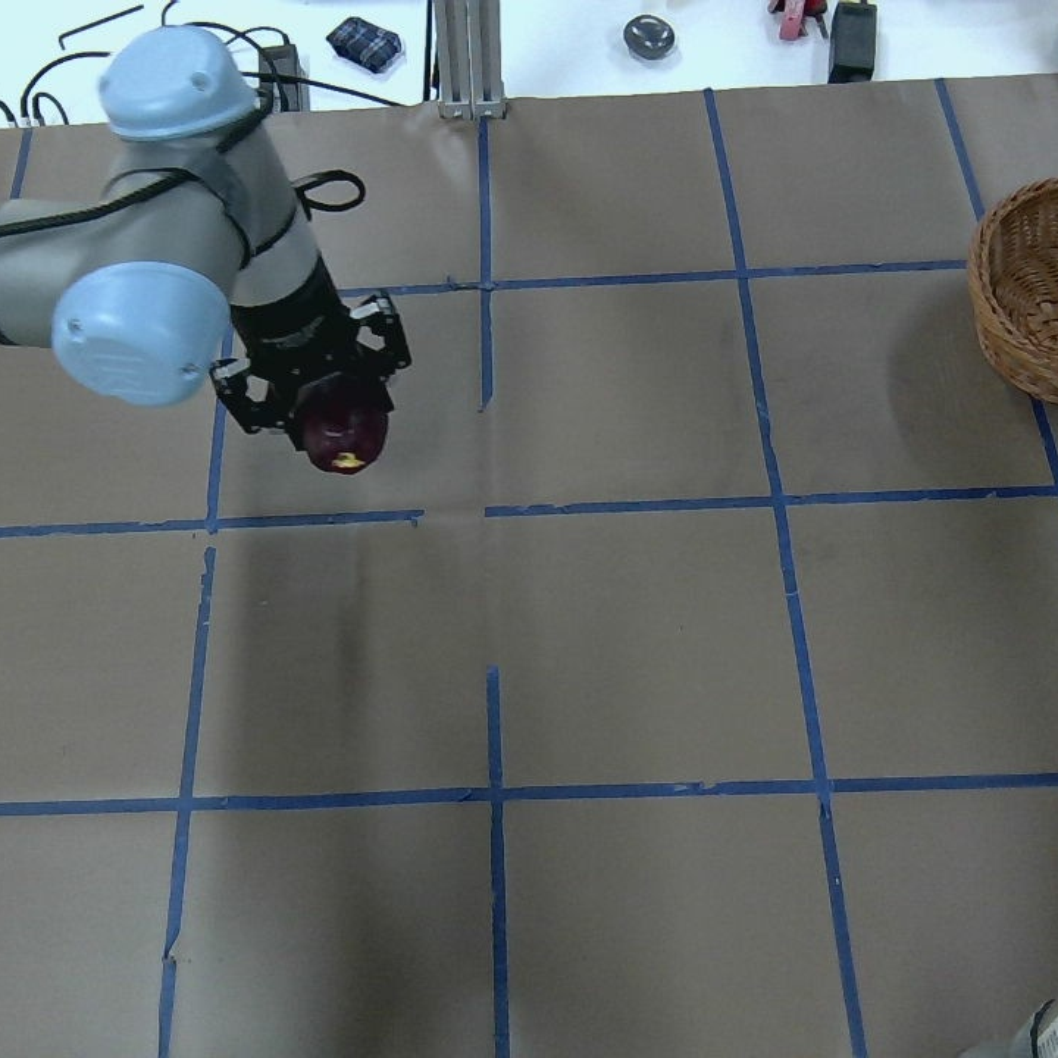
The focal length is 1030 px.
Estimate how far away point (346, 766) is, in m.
0.80
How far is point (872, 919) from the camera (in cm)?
73.7
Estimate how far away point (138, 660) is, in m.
0.85
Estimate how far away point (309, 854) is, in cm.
77.5
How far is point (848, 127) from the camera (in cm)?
103.9
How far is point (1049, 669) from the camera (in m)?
0.80
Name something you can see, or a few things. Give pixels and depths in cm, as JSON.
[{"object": "black power adapter", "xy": [851, 52], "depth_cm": 115.2}, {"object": "dark blue small pouch", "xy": [366, 44], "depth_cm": 120.9}, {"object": "aluminium frame post", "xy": [466, 33], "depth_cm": 97.2}]
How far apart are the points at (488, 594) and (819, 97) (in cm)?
63.6
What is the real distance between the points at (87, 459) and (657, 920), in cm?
62.4
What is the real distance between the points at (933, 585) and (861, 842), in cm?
21.9
